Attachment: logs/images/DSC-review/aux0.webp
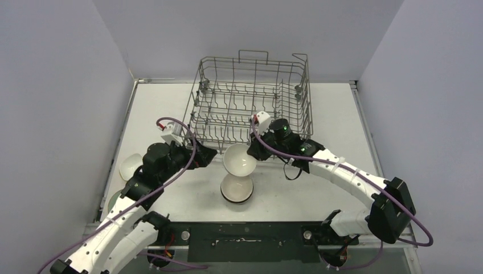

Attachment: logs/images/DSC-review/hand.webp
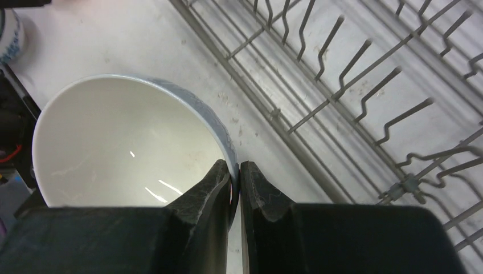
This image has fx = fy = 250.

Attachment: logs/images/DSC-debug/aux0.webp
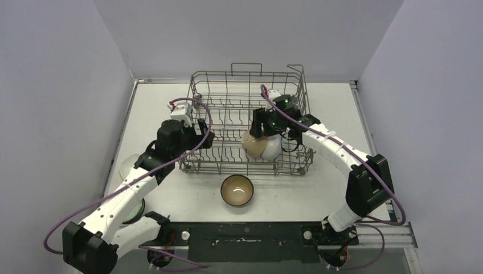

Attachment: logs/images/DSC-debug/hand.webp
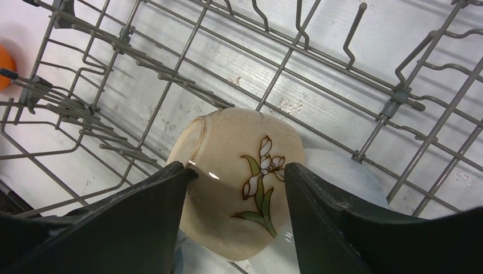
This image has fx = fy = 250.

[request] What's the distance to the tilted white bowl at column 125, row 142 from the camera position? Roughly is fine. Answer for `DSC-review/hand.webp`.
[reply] 18 cm
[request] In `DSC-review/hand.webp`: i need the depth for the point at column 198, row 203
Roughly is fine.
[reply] 8 cm
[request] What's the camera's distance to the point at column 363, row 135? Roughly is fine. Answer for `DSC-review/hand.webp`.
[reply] 28 cm
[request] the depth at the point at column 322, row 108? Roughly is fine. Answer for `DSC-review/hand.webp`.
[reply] 30 cm
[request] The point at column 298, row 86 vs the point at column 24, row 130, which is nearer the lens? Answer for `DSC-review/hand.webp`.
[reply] the point at column 298, row 86
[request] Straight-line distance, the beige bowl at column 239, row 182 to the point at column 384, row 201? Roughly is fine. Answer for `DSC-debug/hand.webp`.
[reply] 10 cm
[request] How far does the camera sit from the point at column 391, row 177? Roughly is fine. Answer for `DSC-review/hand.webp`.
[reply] 27 cm
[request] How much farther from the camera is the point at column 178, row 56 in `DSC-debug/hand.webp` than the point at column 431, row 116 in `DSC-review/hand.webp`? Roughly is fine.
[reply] 6 cm
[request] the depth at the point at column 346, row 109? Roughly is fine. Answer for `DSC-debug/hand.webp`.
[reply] 27 cm
